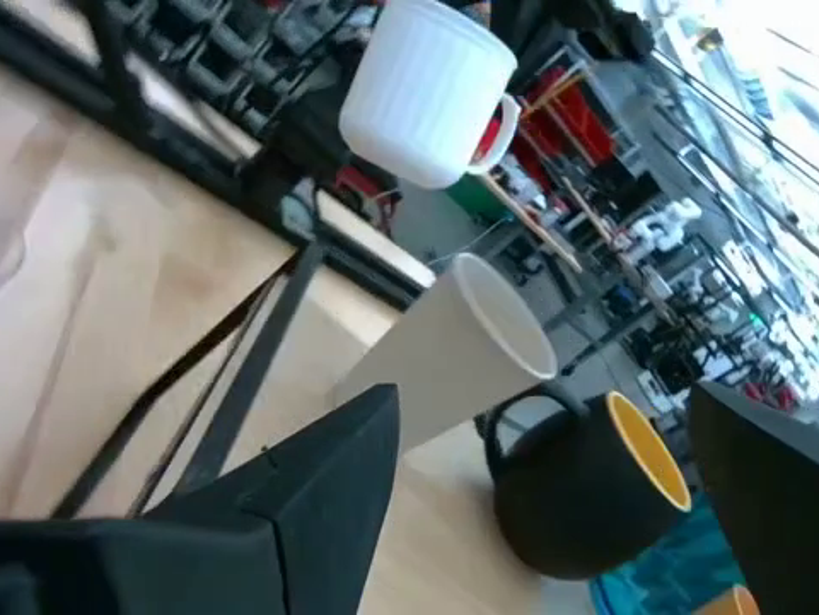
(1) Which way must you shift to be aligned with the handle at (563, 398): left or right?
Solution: right
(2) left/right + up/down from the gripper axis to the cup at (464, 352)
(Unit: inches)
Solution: left 0.9 / down 2.3
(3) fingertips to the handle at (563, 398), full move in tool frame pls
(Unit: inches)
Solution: right 1.3 / down 4.4 / forward 7.8
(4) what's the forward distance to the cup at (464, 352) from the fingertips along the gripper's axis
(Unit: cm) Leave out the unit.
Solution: 14.7
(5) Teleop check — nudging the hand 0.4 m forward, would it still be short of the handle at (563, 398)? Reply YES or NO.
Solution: NO
